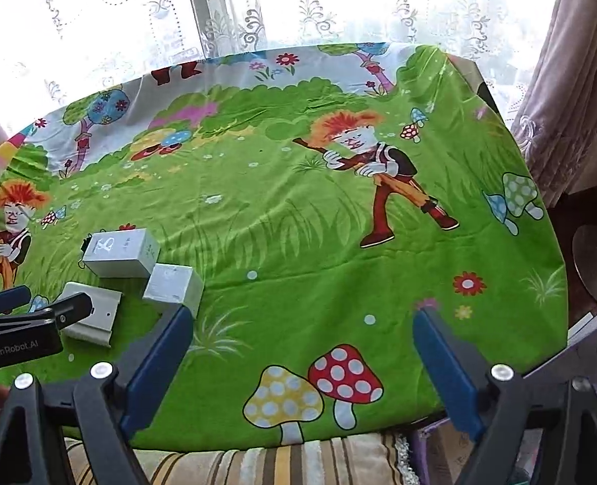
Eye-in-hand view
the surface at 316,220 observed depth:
34.1 cm.
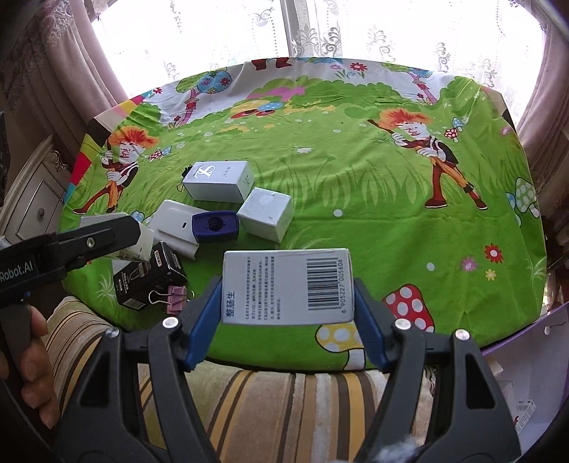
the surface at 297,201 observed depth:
26.0 cm.
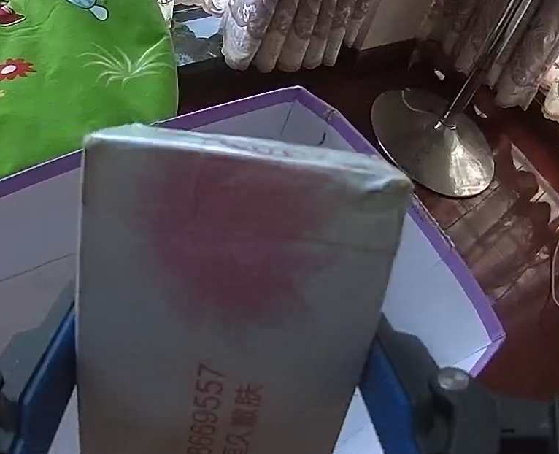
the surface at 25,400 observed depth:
6.9 cm.
